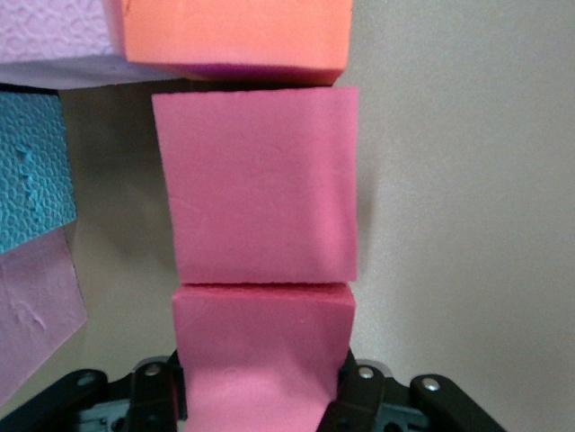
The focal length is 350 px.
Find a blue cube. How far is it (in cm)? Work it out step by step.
Position in the image: (32, 171)
Edge pixels: (37, 91), (37, 236)
Apparent size = 236 - 91 = 145 px
Physical size: about 6.1 cm
Distance = focal length * physical size / apparent size = 350 * 6.1 / 145 = 14.7 cm
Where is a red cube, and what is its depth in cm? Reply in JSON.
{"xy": [261, 360], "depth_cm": 11.7}
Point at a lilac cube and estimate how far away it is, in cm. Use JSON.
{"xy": [54, 32], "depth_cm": 9.2}
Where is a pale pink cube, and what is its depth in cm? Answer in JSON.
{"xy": [36, 316], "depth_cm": 15.8}
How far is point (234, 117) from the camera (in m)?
0.096
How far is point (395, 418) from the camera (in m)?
0.104
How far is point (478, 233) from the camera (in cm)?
16.4
